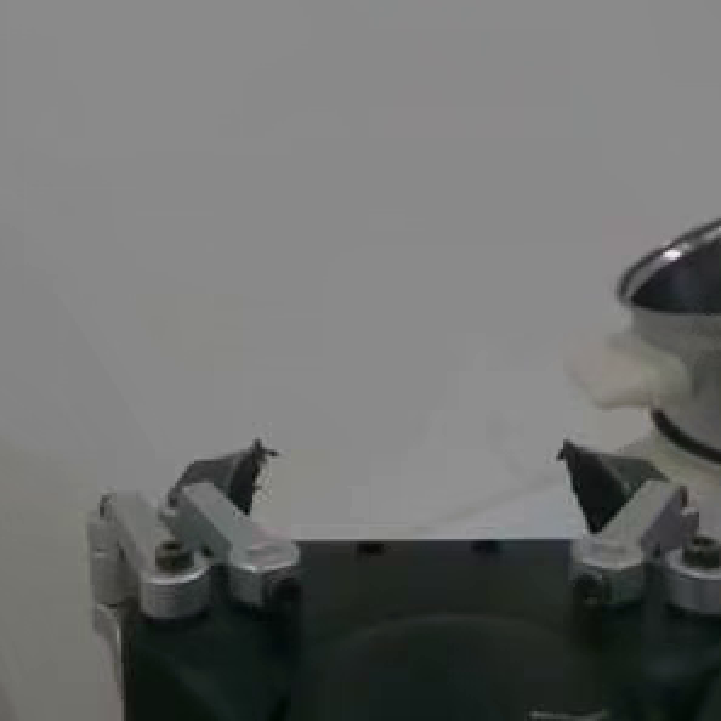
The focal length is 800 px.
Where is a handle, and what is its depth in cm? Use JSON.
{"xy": [629, 375], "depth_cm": 39.1}
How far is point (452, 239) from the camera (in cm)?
67.4
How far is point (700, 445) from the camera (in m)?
0.379
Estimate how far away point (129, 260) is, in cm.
67.1
